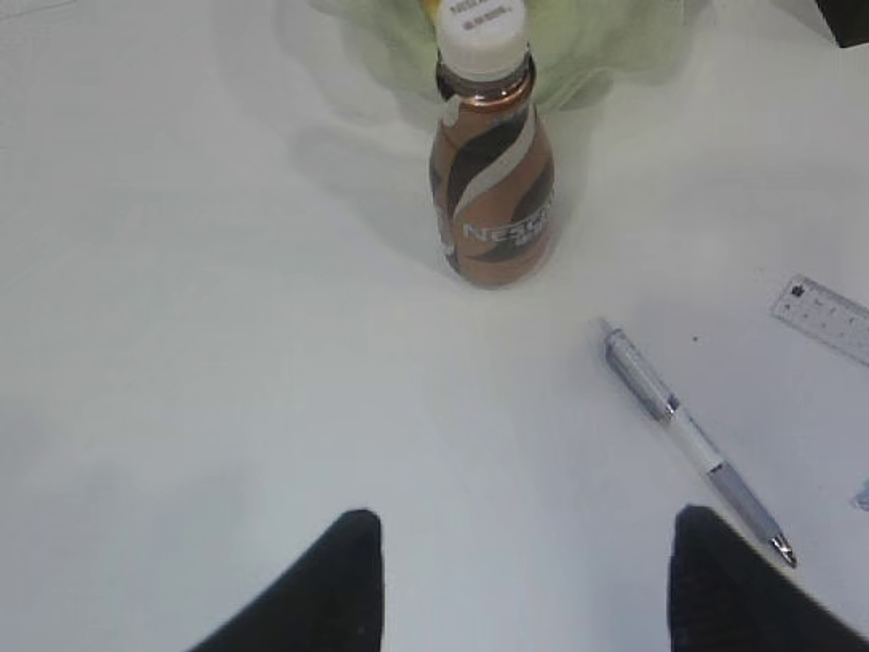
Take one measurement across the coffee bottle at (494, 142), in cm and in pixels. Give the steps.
Physical span ≈ 4.9 cm
Endpoints: (431, 144), (548, 142)
Span in the image = sqrt((548 - 431)^2 + (144 - 142)^2) = 117 px
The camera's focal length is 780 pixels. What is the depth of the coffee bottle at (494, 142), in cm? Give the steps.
Distance from the camera = focal length * physical span / span in the image = 780 * 4.9 / 117 = 32.7 cm
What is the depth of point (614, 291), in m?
0.414
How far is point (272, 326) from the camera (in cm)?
40.9
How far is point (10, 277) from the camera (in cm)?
42.0
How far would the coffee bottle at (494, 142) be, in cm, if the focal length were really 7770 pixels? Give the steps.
Distance from the camera = focal length * physical span / span in the image = 7770 * 4.9 / 117 = 325.4 cm
